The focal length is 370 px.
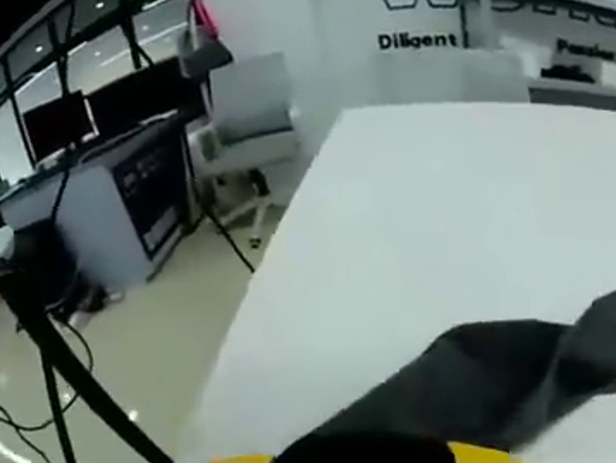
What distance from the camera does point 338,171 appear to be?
0.494 metres

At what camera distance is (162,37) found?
2748 mm

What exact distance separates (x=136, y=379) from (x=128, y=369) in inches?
3.72

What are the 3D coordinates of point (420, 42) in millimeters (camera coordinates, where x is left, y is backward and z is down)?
(-705, -2156, -1311)

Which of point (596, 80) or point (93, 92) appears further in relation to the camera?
point (93, 92)

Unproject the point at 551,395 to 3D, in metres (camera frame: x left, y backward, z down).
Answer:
(-0.125, -0.144, 0.081)

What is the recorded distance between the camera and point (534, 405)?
0.464ft

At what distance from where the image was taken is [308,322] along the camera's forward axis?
9.61 inches

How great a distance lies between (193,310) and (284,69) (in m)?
1.354

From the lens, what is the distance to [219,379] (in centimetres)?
21.4

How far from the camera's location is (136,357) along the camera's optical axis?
4.428ft

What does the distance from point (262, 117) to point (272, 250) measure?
1824 mm

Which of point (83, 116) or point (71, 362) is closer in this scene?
point (71, 362)

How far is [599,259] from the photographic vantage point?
0.756ft

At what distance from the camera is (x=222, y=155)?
1993 mm

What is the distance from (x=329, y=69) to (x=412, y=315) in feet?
7.891

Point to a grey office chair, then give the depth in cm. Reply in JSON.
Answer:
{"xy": [245, 133], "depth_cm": 206.3}

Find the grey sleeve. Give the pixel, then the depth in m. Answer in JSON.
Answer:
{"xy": [515, 374], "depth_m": 0.159}

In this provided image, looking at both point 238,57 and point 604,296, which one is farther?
point 238,57
